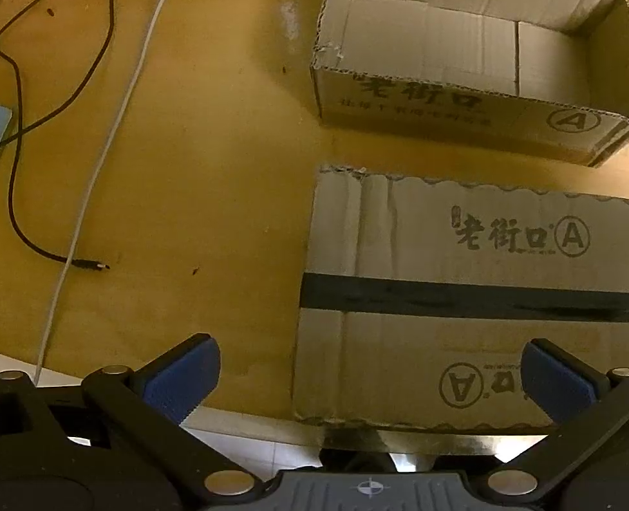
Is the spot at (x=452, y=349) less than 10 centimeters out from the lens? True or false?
false
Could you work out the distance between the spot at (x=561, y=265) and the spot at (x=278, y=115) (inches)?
8.9 inches
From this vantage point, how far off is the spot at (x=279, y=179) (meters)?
0.340 meters
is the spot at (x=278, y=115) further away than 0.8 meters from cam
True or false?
false
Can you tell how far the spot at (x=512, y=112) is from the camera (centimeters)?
27.7 centimeters
